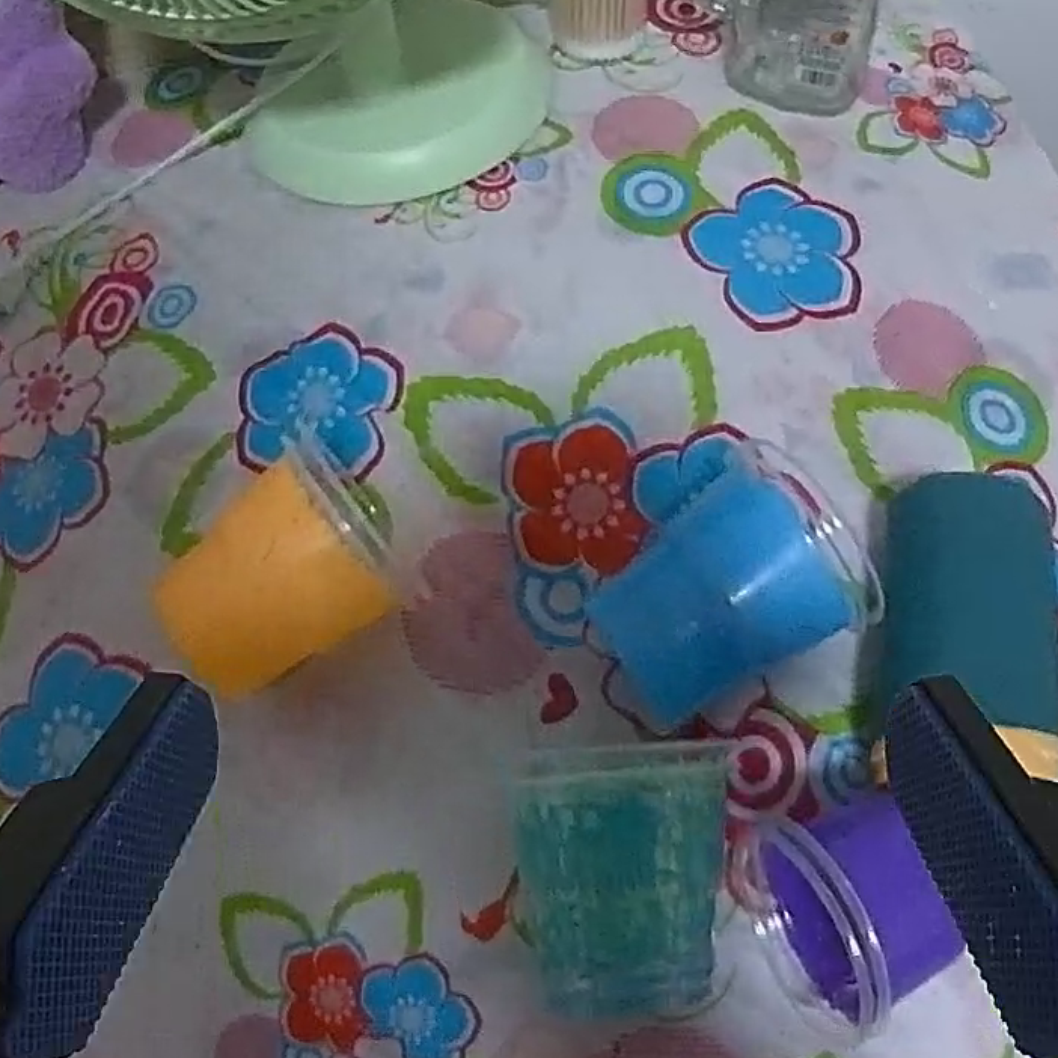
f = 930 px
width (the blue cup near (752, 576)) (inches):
2.3
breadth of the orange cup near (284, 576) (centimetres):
5.9
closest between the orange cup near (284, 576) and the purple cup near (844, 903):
purple cup
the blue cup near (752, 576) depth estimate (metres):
0.278
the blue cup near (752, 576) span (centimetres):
8.2
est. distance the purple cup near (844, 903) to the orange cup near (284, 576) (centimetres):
19.8
